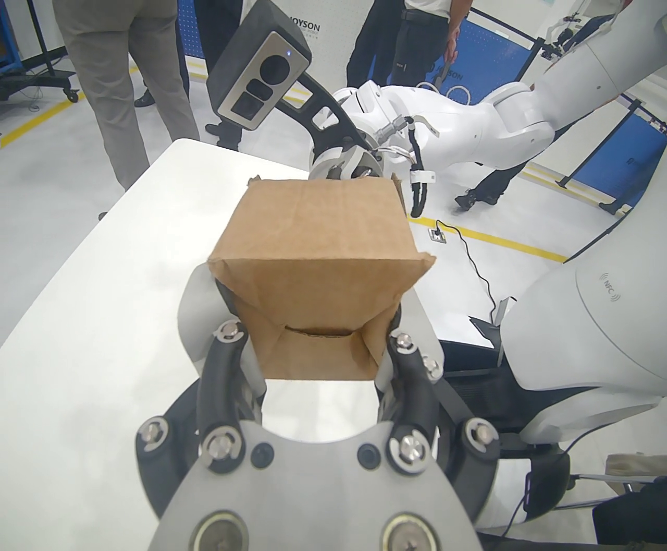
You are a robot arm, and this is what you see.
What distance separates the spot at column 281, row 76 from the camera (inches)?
Somewhere near 5.8 inches.
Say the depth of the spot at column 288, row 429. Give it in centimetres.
Depth: 31.1 centimetres.
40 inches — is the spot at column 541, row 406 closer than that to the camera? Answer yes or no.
yes
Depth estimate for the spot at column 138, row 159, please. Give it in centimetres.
The depth is 90.7 centimetres.
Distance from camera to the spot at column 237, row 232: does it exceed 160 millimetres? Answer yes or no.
no
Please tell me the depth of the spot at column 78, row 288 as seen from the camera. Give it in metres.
0.340 metres or so.
